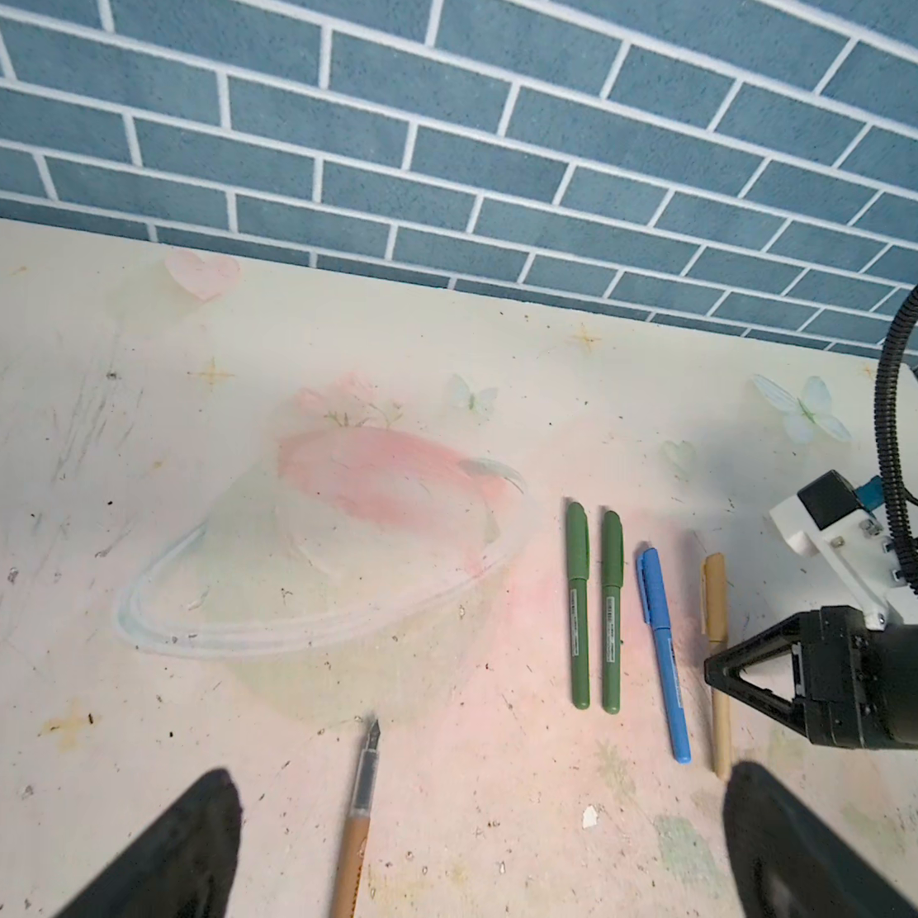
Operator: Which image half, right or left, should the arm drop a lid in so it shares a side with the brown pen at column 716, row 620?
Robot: right
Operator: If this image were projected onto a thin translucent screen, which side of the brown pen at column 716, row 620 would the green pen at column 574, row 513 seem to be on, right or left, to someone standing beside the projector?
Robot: left
